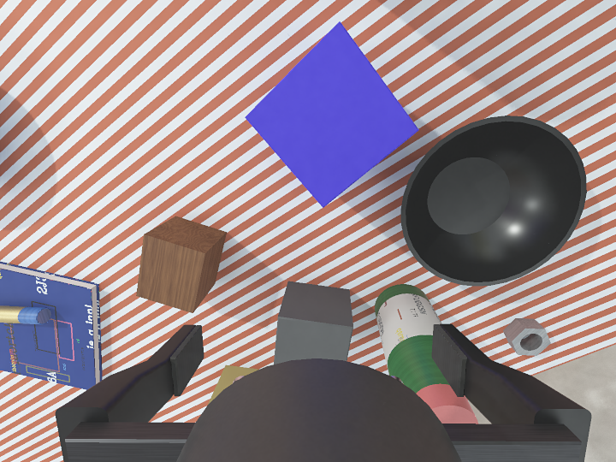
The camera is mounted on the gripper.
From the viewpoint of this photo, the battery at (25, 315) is 26 cm away.
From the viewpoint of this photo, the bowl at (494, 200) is 21 cm away.
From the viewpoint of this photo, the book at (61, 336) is 28 cm away.
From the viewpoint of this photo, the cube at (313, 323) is 20 cm away.
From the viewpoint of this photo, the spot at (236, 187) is 23 cm away.
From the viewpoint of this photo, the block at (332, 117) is 15 cm away.
